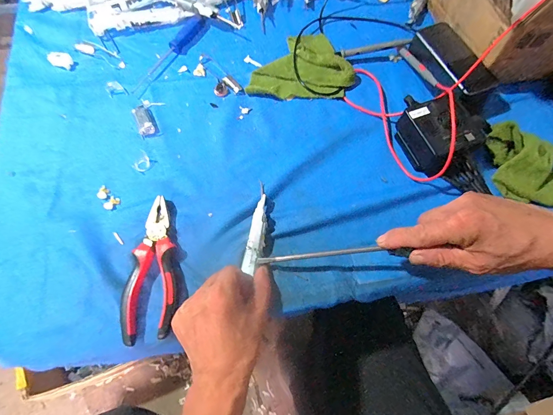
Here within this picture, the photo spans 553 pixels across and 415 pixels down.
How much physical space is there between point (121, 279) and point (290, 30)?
446mm

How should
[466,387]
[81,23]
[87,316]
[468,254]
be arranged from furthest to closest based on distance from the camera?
[466,387] > [81,23] > [87,316] > [468,254]

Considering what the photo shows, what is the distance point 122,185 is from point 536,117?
1.898ft

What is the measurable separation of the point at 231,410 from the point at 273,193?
229mm

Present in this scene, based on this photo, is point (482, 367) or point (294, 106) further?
point (482, 367)

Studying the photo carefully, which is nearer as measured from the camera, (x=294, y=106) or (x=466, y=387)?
(x=294, y=106)

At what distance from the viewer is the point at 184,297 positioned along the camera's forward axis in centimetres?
35.3

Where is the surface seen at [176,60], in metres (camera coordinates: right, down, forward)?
(-0.155, -0.228, 0.494)

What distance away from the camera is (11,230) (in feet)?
1.235

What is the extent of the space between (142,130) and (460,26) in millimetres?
476

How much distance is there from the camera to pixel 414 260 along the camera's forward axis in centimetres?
30.9

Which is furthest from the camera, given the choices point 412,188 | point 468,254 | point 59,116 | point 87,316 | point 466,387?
point 466,387

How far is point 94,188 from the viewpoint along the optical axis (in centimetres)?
40.6

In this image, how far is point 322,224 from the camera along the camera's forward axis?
0.389 m

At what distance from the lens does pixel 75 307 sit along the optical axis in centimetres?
34.9

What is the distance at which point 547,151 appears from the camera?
40.1cm

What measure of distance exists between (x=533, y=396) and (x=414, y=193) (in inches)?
31.62

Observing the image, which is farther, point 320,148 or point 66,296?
point 320,148

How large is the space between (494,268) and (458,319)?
0.740 metres

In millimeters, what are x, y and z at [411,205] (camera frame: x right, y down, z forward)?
(167, -3, 392)

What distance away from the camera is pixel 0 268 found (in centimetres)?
36.2

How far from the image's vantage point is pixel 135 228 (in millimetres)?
388

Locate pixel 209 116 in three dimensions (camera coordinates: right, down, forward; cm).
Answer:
(-9.6, -12.9, 45.3)
